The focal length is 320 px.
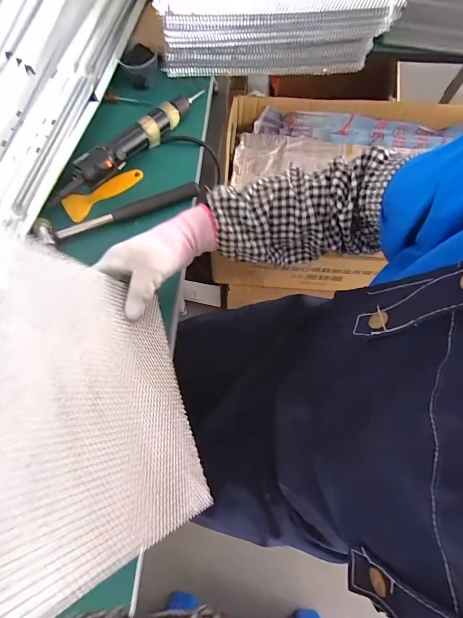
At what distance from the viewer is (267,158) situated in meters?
0.727

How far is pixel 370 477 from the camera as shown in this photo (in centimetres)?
24.0

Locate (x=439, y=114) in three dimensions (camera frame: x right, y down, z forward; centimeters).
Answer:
(43.2, -40.5, 71.8)

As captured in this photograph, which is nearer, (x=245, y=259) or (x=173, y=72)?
(x=245, y=259)

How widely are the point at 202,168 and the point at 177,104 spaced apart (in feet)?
0.327

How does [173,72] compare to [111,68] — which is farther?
[173,72]

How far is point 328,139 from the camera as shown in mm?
771

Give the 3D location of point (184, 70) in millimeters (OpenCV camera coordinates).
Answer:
(-82, -405, 565)

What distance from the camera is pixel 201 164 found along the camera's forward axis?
556mm

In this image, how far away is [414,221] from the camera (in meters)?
0.292

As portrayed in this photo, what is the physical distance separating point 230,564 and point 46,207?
3.787ft

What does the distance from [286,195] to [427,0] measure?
433 millimetres

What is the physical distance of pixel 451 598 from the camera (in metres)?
0.172

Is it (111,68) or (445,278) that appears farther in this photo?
(111,68)

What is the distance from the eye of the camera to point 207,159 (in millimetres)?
554

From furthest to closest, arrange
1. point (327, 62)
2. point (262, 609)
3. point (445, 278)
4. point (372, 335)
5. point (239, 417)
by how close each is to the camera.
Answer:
1. point (262, 609)
2. point (327, 62)
3. point (239, 417)
4. point (372, 335)
5. point (445, 278)

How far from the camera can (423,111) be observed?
71.7 centimetres

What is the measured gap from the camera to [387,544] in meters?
0.208

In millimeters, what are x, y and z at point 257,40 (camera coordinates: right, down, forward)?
(37, -411, 517)

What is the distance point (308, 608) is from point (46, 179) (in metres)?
1.317

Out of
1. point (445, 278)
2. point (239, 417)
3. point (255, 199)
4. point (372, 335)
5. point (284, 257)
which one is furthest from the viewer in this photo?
point (239, 417)

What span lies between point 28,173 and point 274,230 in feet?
1.106

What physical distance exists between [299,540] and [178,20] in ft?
2.525
